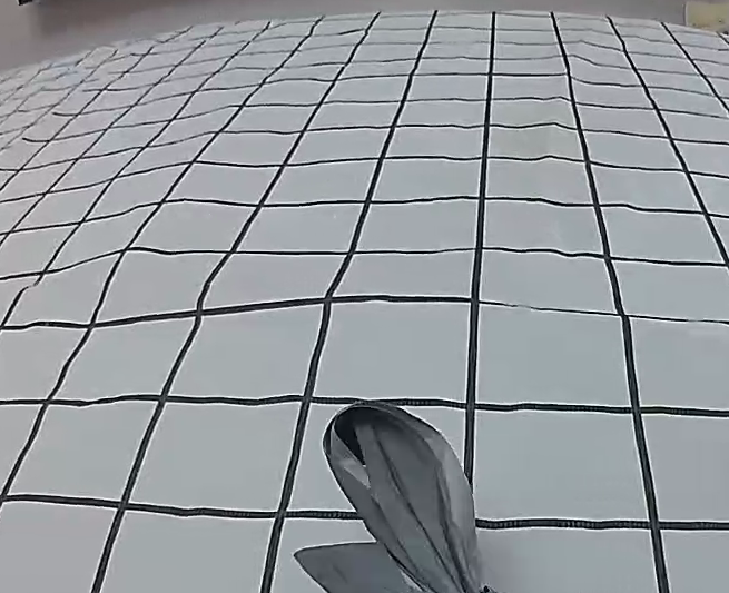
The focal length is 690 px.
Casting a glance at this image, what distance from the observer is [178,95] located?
0.434 metres

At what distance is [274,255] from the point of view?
25.9 cm

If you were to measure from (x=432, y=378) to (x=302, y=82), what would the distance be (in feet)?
0.922

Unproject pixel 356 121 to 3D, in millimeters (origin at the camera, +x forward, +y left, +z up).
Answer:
(355, 6, 93)

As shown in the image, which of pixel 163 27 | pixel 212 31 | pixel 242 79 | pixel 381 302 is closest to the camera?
pixel 381 302

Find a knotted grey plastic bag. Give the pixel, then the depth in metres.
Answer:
(424, 549), 0.111 metres

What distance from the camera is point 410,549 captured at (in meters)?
0.111

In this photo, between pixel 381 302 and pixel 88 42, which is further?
pixel 88 42

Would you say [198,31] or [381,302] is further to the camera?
[198,31]

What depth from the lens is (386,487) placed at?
115mm

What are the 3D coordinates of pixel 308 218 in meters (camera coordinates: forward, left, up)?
(0.279, 0.023, 0.032)

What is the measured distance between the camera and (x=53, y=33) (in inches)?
54.71

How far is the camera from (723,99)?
0.365m

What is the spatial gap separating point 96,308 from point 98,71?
368mm

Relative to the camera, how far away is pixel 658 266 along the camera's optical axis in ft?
0.755

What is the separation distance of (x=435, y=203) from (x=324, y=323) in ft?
0.276

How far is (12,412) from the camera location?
211 millimetres

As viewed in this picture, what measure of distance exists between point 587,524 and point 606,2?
1.281 metres

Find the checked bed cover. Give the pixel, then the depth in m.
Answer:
[163,326], 0.233 m
